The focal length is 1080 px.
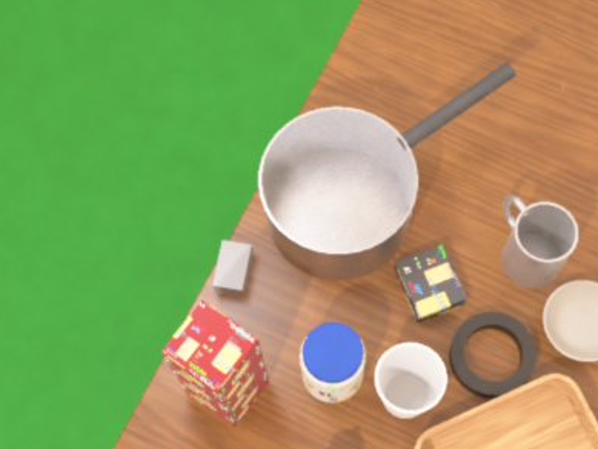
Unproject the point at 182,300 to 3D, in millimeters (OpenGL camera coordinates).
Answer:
(-247, -162, -2305)

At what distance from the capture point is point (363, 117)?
4.595 feet

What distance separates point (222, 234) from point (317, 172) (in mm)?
899

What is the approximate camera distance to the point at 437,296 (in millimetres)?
1388

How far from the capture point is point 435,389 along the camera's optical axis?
4.319 ft

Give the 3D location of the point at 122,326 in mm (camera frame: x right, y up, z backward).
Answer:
(-370, -216, -2289)

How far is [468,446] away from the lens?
1.344m

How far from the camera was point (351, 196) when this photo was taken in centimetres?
147.0

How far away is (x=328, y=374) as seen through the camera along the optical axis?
4.162 ft

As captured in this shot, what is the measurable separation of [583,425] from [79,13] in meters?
1.671

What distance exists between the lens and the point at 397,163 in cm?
144.2

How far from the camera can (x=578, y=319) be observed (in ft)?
4.586
